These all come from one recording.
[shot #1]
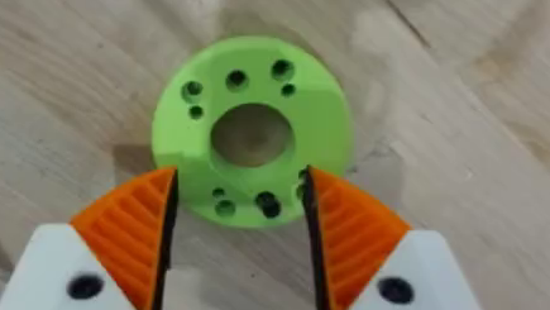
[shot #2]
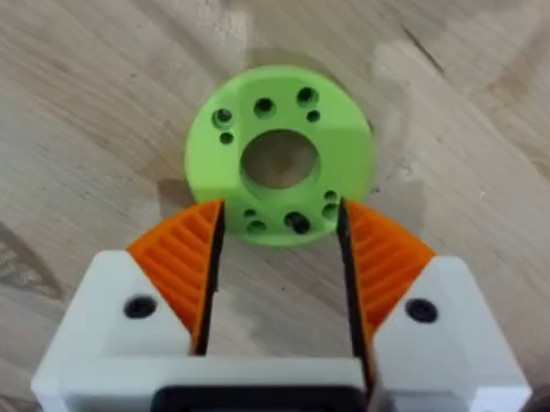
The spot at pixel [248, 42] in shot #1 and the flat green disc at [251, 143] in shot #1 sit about 0.050 m from each other.
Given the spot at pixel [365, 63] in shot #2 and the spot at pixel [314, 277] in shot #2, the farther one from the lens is the spot at pixel [314, 277] in shot #2.
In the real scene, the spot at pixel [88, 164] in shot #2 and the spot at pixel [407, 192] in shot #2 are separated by 0.165 m, point to point.
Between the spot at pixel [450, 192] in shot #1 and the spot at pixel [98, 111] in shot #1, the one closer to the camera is the spot at pixel [98, 111] in shot #1.
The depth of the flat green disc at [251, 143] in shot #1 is 0.219 m.
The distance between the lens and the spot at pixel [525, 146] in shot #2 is 0.216 m.
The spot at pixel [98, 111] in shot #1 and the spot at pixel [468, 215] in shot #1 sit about 0.194 m from each other.
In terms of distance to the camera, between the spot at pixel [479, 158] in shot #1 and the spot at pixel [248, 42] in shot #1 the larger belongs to the spot at pixel [479, 158] in shot #1.
